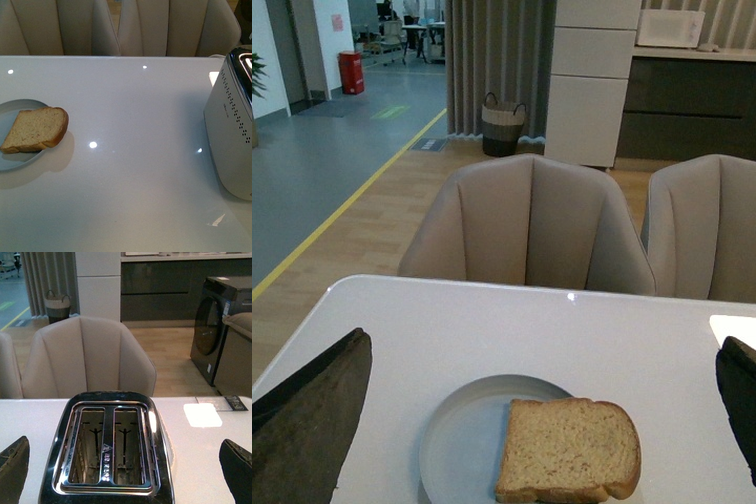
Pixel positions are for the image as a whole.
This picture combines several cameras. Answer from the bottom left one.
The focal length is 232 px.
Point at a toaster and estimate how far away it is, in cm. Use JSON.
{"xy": [107, 496], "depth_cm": 24.1}
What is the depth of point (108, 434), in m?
0.321
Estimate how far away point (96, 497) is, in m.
0.240
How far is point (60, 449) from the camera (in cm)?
30.4
